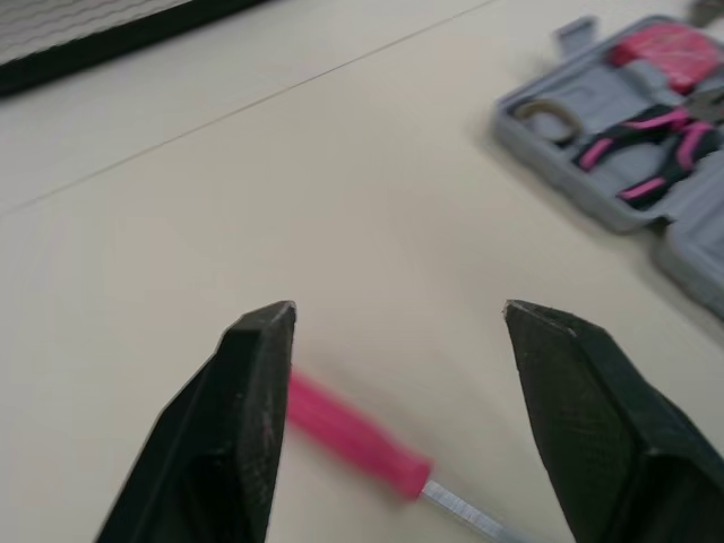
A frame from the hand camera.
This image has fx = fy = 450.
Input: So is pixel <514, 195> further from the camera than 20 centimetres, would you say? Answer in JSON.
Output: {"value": true}
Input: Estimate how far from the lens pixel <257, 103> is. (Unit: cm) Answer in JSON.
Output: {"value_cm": 30.8}
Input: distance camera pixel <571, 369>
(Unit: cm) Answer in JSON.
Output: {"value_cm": 7.2}
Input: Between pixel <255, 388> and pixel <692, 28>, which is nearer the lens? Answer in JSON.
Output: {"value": "pixel <255, 388>"}
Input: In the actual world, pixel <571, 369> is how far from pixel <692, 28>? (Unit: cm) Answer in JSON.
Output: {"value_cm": 39.9}
